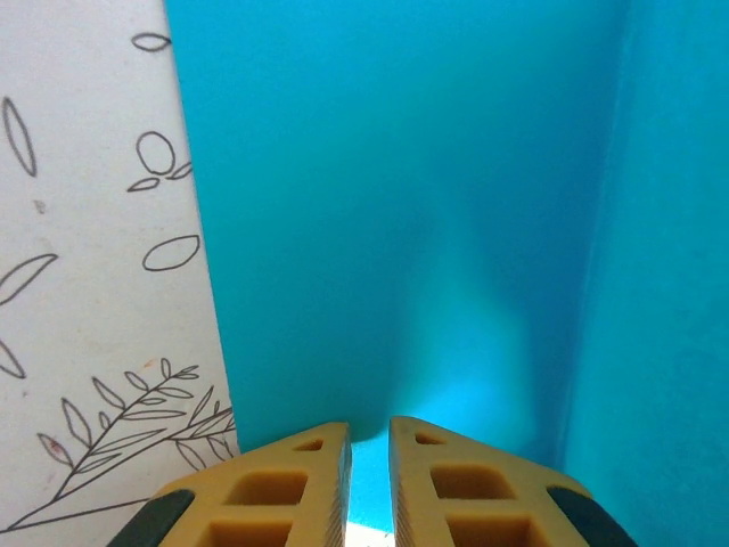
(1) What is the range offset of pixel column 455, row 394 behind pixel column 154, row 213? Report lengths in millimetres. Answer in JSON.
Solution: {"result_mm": 40}
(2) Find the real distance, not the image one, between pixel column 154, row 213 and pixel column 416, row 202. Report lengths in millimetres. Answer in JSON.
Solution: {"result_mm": 44}
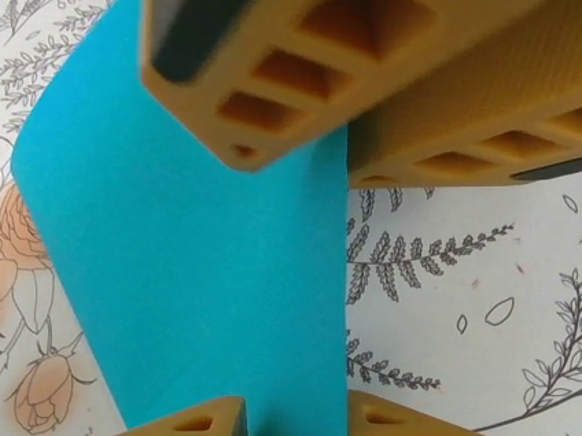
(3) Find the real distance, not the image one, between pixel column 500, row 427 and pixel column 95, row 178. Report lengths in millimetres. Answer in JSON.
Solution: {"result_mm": 116}
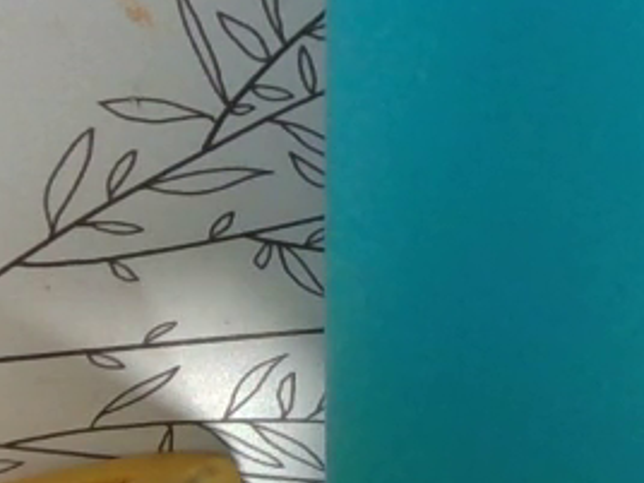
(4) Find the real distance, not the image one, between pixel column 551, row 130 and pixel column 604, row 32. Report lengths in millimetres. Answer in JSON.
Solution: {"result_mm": 9}
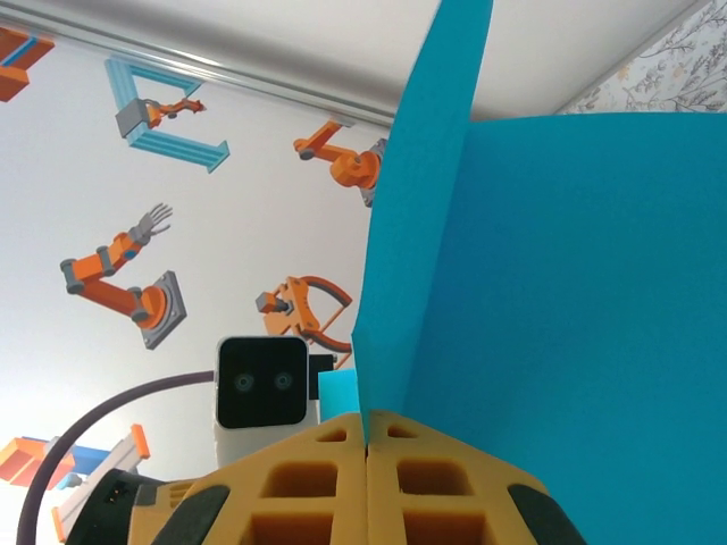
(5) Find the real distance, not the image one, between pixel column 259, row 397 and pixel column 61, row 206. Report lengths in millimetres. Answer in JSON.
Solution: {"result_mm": 637}
